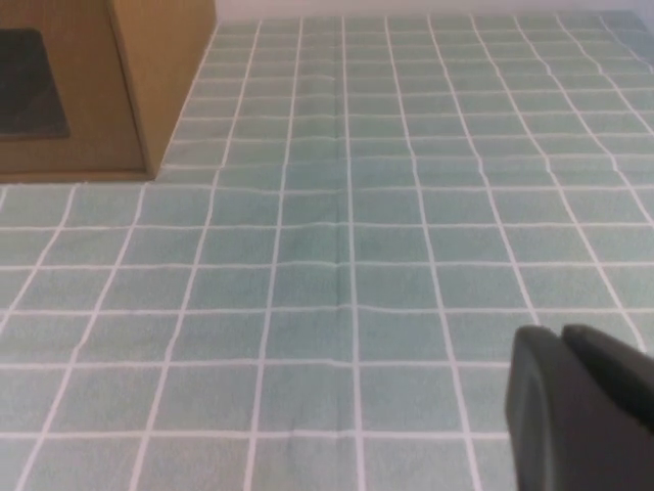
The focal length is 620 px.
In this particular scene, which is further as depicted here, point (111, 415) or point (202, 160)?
point (202, 160)

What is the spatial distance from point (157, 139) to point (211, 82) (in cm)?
15.0

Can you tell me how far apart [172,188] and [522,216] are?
0.241 m

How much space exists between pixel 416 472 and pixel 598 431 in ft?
0.670

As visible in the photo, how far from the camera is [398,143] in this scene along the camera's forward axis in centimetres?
48.6

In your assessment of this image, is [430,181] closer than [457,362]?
No

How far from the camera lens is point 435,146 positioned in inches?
18.92

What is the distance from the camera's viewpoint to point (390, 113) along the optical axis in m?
0.527

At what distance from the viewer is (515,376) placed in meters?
0.112

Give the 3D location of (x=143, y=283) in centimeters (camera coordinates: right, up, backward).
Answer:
(-10.2, -1.8, -36.2)

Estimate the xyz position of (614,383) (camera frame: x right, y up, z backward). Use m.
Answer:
(0.043, -0.019, -0.091)

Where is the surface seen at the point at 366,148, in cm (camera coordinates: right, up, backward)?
(3.7, 8.1, -48.0)

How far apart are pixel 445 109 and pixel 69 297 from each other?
33.9cm

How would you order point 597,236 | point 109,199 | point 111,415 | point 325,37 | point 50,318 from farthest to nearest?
1. point 325,37
2. point 109,199
3. point 597,236
4. point 50,318
5. point 111,415

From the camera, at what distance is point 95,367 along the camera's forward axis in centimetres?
31.3

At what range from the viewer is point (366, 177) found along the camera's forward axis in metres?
0.447

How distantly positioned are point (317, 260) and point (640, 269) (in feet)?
0.618

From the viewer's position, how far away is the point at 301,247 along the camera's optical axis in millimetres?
385

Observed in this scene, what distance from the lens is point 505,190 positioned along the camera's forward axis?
43.1 centimetres

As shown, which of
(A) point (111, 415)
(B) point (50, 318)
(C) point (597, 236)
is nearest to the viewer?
(A) point (111, 415)

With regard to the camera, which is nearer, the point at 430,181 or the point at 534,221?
the point at 534,221

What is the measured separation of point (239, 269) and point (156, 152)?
0.139 meters

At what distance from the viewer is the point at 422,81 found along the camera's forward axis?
22.73 inches
